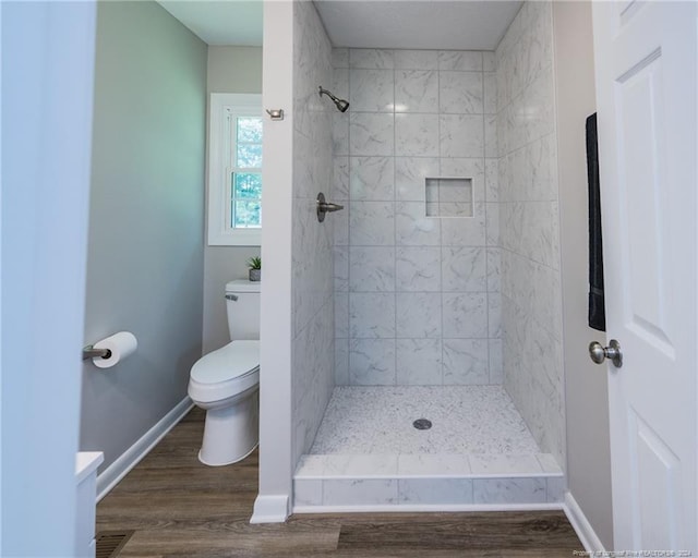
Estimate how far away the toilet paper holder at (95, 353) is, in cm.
157.2
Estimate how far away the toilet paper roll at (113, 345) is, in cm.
161.9
